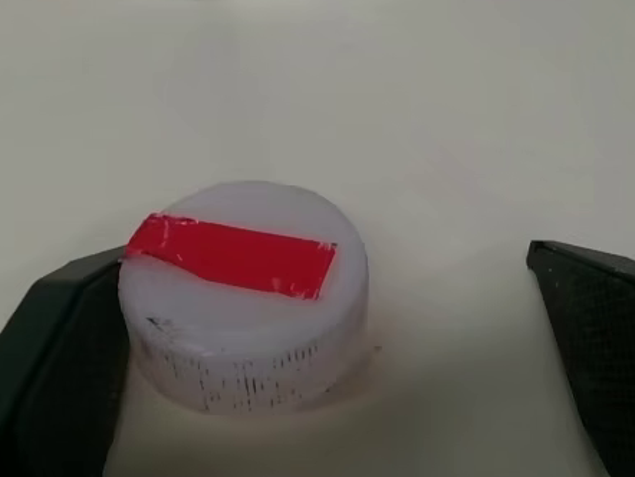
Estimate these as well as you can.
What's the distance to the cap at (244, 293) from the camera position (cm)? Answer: Around 7.9 cm.
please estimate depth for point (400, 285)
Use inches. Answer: Around 3.9 in.
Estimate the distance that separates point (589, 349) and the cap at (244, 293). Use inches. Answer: Around 1.9 in.
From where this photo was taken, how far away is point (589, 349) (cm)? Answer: Around 8.1 cm.
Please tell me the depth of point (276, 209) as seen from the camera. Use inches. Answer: Around 3.5 in.
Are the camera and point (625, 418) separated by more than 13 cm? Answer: No.
